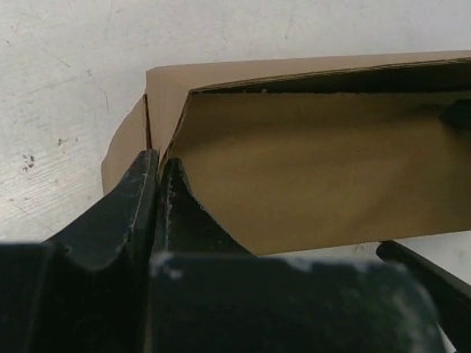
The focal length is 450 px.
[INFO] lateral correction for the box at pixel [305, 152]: right
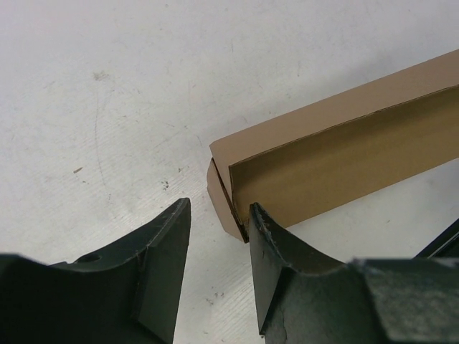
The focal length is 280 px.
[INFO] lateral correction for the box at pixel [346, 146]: right
